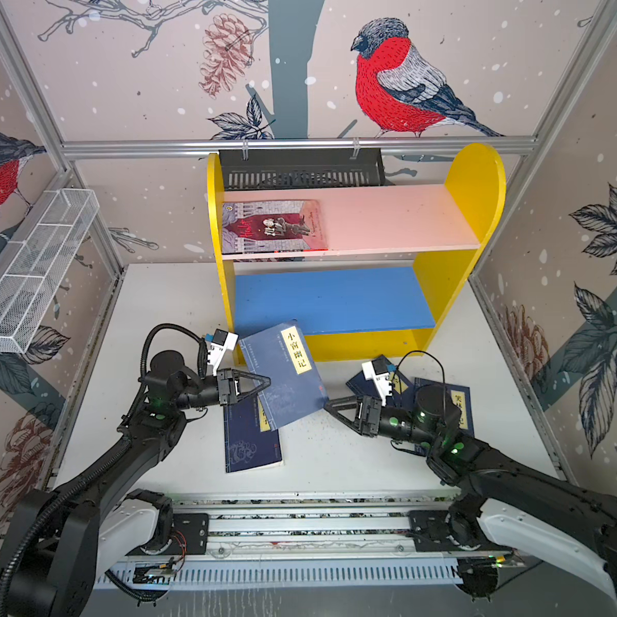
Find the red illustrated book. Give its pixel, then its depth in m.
(248, 227), 0.717 m
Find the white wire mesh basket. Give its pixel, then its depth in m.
(48, 241), 0.854 m
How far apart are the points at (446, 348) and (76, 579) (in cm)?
93.3
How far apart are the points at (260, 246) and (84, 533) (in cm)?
48.7
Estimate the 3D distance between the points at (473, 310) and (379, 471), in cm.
58.1
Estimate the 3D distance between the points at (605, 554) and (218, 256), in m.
0.655
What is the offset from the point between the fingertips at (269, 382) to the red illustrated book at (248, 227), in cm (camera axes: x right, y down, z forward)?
-3.9, -30.1, -1.6
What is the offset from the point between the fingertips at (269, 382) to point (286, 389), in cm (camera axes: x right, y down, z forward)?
3.3, 1.4, -0.2
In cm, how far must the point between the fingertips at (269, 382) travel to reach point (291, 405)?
6.2
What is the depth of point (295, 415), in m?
0.722
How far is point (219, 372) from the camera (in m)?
0.677
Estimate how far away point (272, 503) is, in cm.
80.5
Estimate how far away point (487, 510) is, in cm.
62.9
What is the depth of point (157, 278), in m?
1.210
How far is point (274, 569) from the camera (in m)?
0.711
